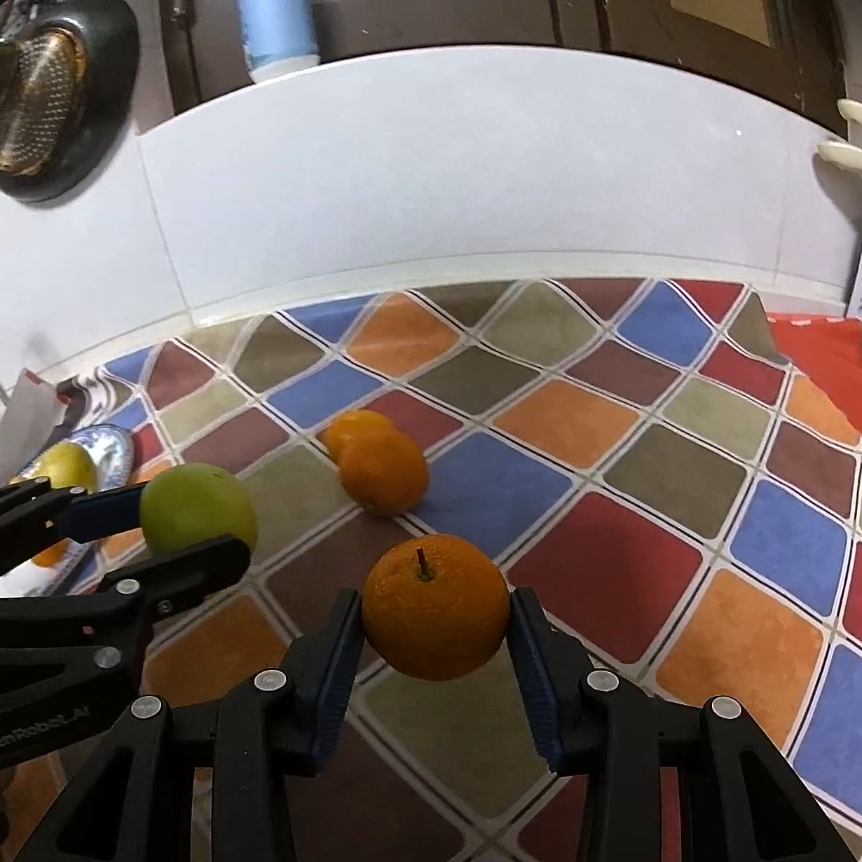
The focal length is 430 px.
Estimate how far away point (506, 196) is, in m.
0.286
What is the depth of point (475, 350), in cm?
32.1
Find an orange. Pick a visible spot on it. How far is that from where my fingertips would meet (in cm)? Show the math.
Where the fingertips would meet: at (439, 601), depth ≈ 12.9 cm
Orange: at (434, 599), depth ≈ 10.1 cm
Forward = object depth - fingertip depth = 10.1 - 12.9 = -2.8 cm
Right of the fingertips ≈ -0.1 cm
Down from the fingertips ≈ -0.8 cm
Distance = √(forward² + right² + down²) = √((-2.8)² + (-0.1)² + (-0.8)²) = 2.9 cm
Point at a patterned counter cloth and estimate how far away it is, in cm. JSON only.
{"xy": [625, 441], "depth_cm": 23.0}
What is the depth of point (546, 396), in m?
0.269
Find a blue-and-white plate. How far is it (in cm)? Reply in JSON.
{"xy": [107, 444], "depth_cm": 28.2}
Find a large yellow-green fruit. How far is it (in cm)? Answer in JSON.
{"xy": [189, 504], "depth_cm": 13.7}
